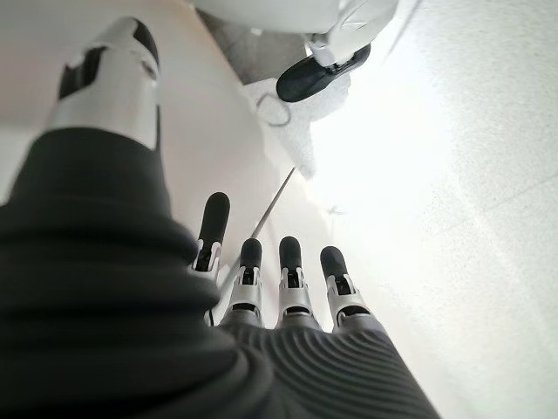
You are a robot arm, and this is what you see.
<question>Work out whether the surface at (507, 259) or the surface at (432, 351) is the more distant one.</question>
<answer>It would be the surface at (432, 351).</answer>
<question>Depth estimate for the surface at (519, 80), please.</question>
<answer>Around 45.8 cm.</answer>
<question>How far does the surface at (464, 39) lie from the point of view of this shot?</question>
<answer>Close to 47.0 cm.</answer>
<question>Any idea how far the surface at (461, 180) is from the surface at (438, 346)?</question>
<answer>approx 41.0 cm</answer>
